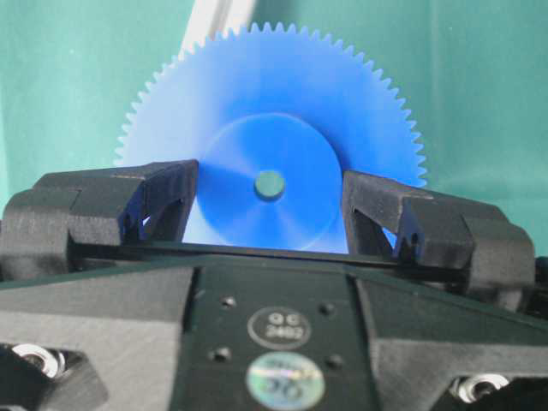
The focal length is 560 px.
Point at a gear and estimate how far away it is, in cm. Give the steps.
Position in the image: (278, 110)
Endpoints: (192, 54), (342, 221)
Size in the image = sqrt((342 - 192)**2 + (221 - 54)**2) = 224 px
Physical size ~ 7.1 cm
Depth = focal length * physical size / size in the image = 560 * 7.1 / 224 = 17.8 cm
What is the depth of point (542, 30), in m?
0.317
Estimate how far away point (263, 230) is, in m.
0.181
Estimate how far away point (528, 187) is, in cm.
32.9
